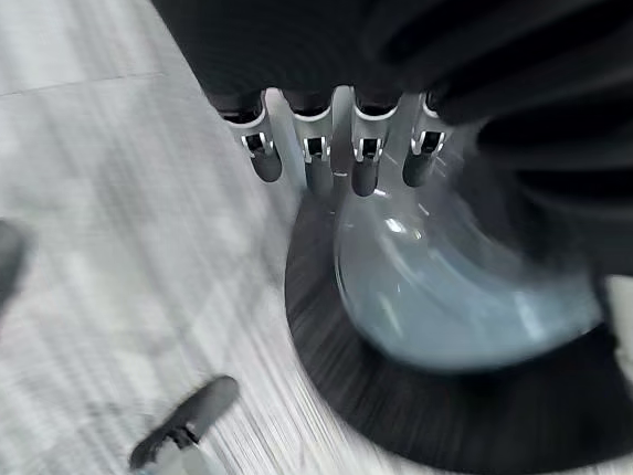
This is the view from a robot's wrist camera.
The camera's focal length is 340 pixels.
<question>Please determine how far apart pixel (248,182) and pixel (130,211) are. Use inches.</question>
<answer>6.9 inches</answer>
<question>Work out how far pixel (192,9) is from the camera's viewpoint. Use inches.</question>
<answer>4.6 inches</answer>
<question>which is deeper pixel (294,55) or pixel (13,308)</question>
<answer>Pixel (13,308)</answer>
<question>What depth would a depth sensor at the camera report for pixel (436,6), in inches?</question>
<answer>2.5 inches</answer>
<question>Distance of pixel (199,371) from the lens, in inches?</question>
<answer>22.2 inches</answer>
